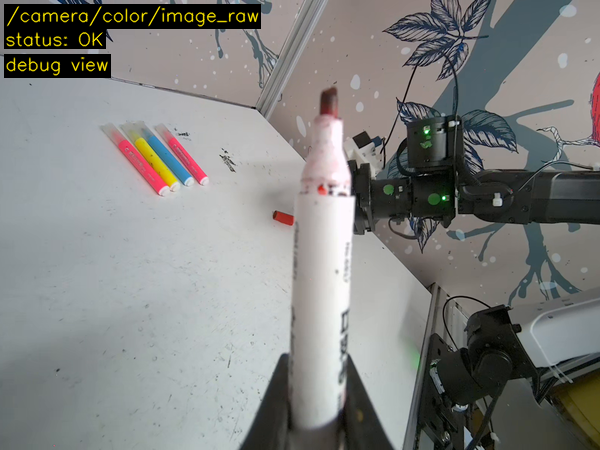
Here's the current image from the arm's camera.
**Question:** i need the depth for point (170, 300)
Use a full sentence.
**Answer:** As far as I can tell, point (170, 300) is 27.2 centimetres from the camera.

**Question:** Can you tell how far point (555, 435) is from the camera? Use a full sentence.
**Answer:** Measured from the camera, point (555, 435) is 49.2 centimetres away.

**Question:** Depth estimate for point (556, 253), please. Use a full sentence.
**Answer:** Point (556, 253) has a depth from the camera of 51.8 centimetres.

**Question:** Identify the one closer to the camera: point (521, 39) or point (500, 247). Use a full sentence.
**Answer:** From the camera's viewpoint, the closer of point (521, 39) and point (500, 247) is point (521, 39).

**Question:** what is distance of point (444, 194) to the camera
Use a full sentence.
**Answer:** Point (444, 194) is at a depth of 32.8 centimetres.

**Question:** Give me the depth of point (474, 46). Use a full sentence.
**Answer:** Point (474, 46) appears at a camera distance of 50.9 centimetres.

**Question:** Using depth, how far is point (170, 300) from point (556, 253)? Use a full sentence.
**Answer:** Going straight from point (170, 300) to point (556, 253) covers 73.1 centimetres.

